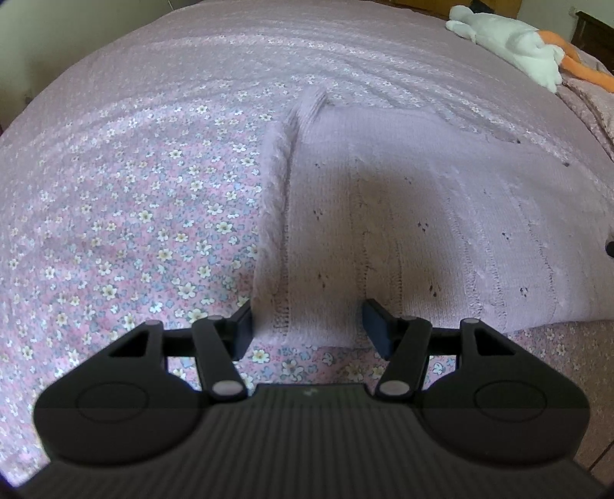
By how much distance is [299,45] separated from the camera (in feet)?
1.370

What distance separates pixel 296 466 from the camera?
38 mm

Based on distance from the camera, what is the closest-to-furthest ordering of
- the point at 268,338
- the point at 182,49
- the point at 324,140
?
the point at 268,338
the point at 324,140
the point at 182,49

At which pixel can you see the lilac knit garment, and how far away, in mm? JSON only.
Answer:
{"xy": [422, 215], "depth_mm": 199}

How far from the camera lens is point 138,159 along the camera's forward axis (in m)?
0.232

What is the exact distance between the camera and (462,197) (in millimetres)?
218

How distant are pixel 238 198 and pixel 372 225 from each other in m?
0.102

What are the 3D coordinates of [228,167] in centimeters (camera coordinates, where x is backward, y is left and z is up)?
(-23.1, 7.0, 6.0)

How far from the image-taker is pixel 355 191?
0.673 ft

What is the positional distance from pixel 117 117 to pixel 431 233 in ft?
1.193

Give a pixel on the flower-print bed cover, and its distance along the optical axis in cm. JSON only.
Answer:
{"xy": [134, 215], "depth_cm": 19.7}

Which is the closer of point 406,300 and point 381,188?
point 406,300

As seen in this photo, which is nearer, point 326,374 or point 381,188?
point 326,374

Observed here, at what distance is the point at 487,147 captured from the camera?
27.8 cm

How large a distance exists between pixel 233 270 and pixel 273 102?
209 millimetres

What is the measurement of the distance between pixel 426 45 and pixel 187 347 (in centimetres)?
74.8

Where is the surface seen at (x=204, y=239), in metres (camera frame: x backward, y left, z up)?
(-0.190, 0.075, -0.001)

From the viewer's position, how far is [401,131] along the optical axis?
0.269m

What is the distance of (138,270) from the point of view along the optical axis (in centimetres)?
17.2

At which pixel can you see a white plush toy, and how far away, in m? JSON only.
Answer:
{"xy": [507, 42], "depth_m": 0.618}
